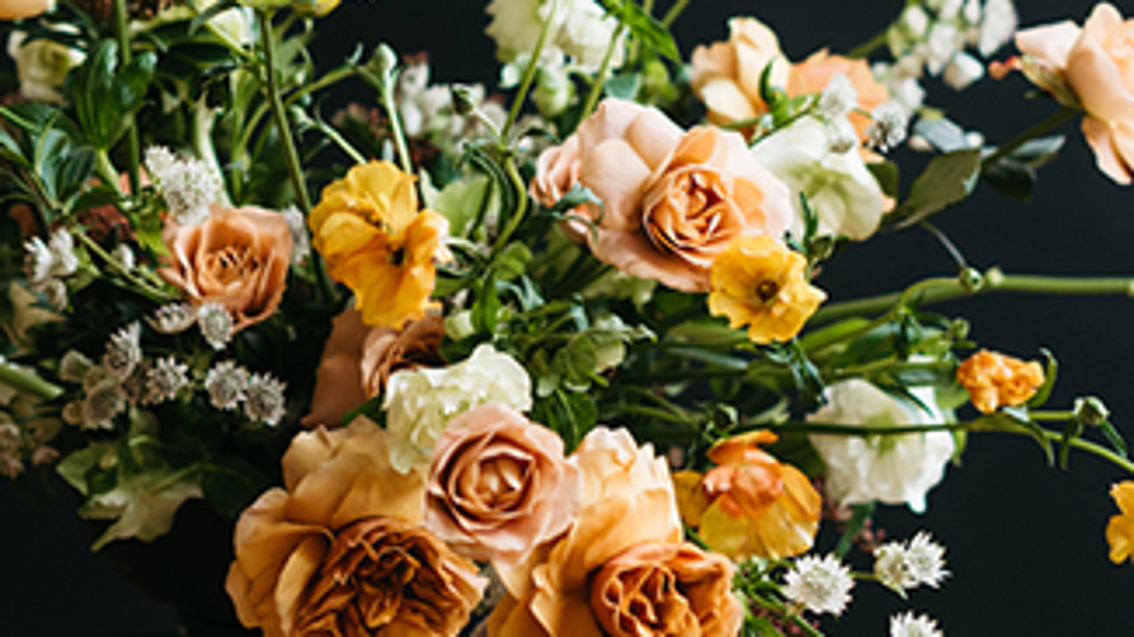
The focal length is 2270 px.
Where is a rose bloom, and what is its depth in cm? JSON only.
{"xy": [617, 600], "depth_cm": 92.0}
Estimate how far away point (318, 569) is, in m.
0.975
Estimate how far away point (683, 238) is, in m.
0.941
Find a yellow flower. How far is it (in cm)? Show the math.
Pixel: (380, 241)
Opposite edges: (356, 168), (405, 321)
Size in the image = sqrt((405 - 356)**2 + (321 - 168)**2) = 161 px
True size ~ 6.6 cm
Distance from the camera = focal length * true size / size in the image = 2270 * 6.6 / 161 = 93.1 cm
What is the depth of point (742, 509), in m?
0.990
